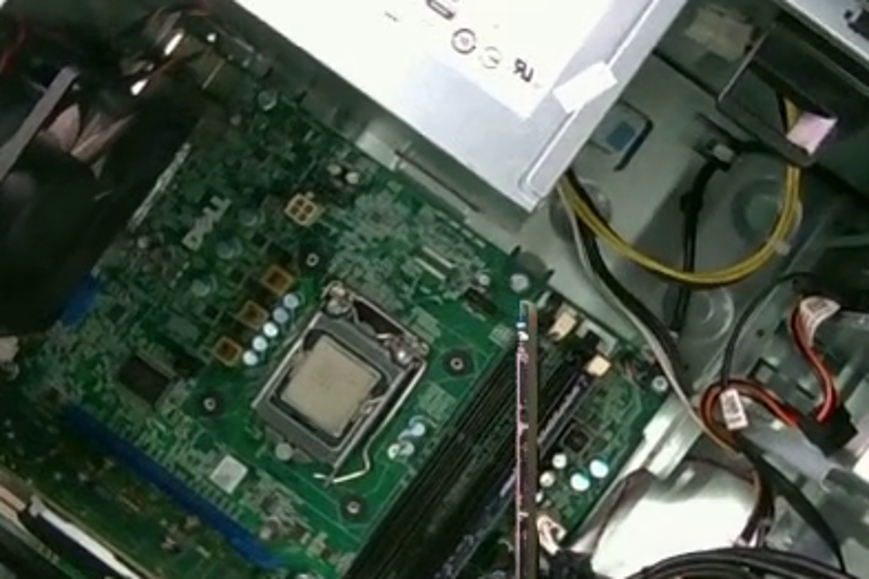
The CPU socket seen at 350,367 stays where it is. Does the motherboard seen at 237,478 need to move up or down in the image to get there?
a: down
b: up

b

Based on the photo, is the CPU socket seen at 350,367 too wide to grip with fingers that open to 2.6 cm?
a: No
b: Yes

b

